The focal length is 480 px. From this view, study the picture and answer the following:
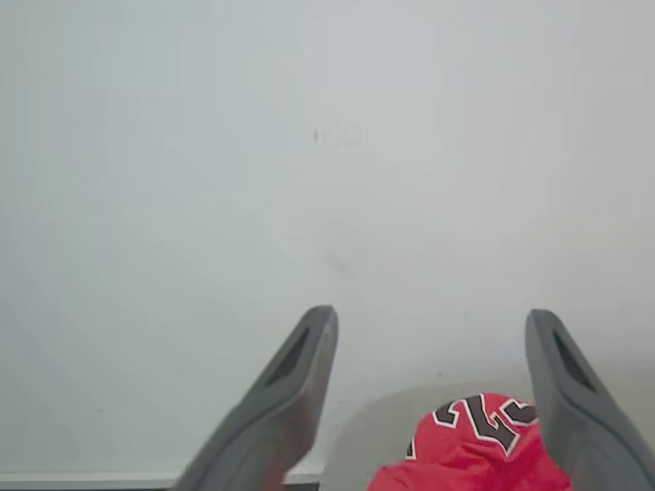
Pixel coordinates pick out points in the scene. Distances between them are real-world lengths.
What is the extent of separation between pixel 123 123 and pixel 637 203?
58.3cm

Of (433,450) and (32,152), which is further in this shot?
(32,152)

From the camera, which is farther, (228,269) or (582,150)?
(228,269)

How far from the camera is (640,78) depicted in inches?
17.86

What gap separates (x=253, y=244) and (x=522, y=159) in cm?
33.3

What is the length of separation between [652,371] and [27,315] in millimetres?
866

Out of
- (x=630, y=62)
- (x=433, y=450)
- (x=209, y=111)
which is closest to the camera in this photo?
(x=433, y=450)

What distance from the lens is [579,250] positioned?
1.789 feet

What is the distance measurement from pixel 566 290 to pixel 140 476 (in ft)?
2.37

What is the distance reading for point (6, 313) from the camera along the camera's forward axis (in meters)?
0.70

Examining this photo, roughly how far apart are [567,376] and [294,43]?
0.49 metres

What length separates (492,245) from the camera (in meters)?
0.56

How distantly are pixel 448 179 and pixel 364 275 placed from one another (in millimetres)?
162

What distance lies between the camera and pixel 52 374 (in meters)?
0.74

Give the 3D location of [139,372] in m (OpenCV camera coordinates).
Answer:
(-0.261, 0.181, 0.720)

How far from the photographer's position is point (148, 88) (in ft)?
1.81

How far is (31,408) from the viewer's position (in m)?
0.78

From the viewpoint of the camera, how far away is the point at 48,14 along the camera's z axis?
1.757 feet

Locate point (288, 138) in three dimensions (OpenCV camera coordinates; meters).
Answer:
(-0.041, -0.114, 0.550)

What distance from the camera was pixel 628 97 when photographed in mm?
463

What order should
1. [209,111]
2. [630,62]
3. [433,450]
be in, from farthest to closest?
[209,111] → [630,62] → [433,450]

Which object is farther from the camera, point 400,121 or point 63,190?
point 63,190

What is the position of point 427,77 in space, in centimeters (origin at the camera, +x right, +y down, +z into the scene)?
(10.2, -17.4, 49.7)
